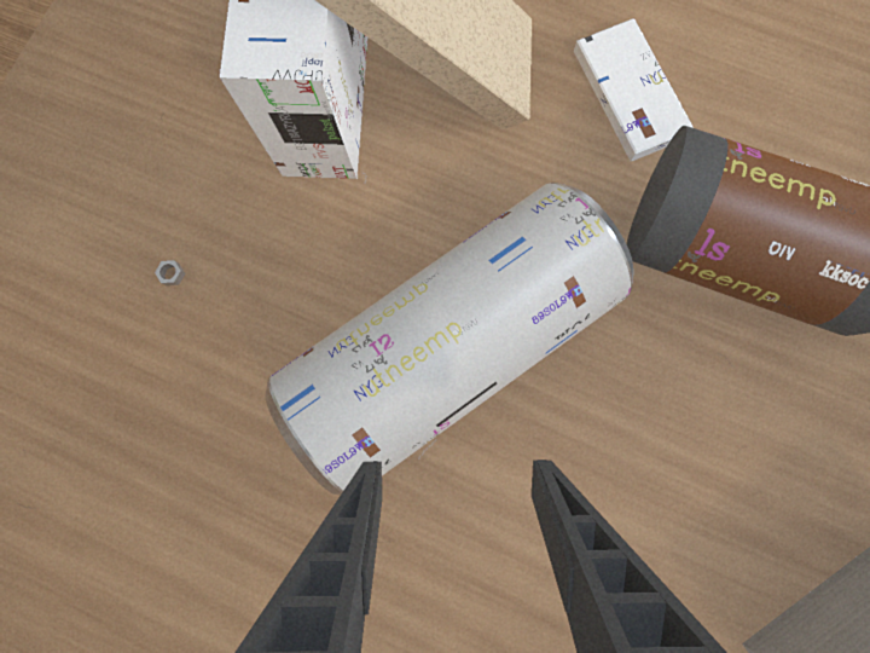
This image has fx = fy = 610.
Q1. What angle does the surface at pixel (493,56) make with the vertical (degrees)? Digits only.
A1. 40

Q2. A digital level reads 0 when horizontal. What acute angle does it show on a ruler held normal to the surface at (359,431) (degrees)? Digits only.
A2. 65

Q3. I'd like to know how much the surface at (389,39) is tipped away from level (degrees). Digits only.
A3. 90

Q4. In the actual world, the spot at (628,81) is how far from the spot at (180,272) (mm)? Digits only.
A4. 210

